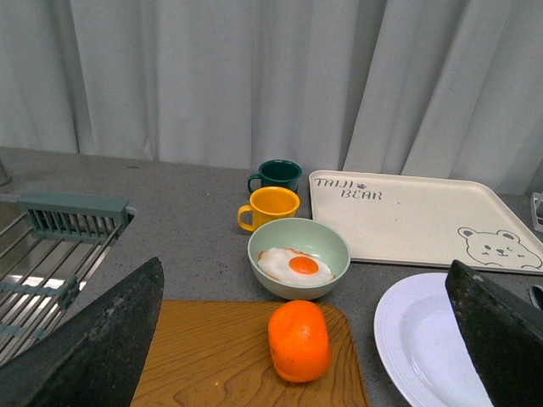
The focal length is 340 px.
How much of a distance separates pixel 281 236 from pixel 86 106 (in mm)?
521

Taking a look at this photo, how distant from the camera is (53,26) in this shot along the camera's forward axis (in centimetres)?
61.8

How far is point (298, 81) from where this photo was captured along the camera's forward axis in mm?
624

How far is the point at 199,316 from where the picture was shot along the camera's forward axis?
0.394 metres

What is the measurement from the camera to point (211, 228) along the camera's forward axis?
0.557 meters

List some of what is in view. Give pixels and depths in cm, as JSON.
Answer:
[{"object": "orange", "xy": [299, 340], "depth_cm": 30.7}, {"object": "wooden board", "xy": [213, 357], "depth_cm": 35.2}]

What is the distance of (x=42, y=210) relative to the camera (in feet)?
1.978

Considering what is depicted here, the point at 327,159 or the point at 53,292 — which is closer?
the point at 53,292

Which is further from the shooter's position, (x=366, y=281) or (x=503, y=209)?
(x=503, y=209)

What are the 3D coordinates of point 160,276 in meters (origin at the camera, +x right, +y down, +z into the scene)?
(-0.032, 0.020, 0.099)

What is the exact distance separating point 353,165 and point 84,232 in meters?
0.543

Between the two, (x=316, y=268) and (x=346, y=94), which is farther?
(x=346, y=94)

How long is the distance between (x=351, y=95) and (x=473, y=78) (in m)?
0.209

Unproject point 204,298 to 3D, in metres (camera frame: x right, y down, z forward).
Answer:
(-0.084, 0.115, 0.432)

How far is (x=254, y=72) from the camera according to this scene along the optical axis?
2.047 feet

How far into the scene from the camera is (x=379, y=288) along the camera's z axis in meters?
0.470

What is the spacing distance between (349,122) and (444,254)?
11.93 inches

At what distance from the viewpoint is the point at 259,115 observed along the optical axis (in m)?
0.675
